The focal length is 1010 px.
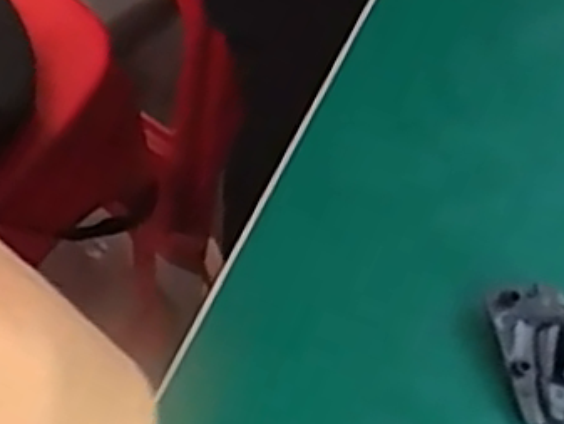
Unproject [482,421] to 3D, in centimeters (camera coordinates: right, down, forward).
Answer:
(4.3, 4.6, 23.7)

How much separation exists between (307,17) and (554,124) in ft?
0.942

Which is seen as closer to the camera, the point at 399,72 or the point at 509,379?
the point at 509,379

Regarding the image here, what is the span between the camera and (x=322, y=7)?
0.545 meters

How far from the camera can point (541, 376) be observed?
0.242 meters

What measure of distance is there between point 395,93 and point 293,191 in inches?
1.87

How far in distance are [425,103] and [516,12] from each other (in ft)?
0.169

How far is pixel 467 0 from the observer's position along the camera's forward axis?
12.55 inches

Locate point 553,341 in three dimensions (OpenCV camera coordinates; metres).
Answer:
(0.060, 0.029, 0.245)

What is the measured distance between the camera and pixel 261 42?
0.592 m

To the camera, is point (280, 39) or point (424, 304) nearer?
point (424, 304)

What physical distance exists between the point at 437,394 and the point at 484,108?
9.0cm

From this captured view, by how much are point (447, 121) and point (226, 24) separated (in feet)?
1.086

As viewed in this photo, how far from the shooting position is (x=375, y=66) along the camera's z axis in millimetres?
297

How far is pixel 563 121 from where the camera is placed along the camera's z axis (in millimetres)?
292

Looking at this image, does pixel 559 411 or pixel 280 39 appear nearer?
pixel 559 411

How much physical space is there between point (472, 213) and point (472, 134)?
0.089 feet

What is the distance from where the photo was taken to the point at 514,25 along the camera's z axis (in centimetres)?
31.6

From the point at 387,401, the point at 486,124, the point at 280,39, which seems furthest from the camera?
the point at 280,39

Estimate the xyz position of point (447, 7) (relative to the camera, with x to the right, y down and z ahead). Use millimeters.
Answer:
(50, -62, 316)

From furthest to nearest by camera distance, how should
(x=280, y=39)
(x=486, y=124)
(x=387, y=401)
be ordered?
1. (x=280, y=39)
2. (x=486, y=124)
3. (x=387, y=401)

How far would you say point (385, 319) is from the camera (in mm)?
246

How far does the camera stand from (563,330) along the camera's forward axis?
24.5cm
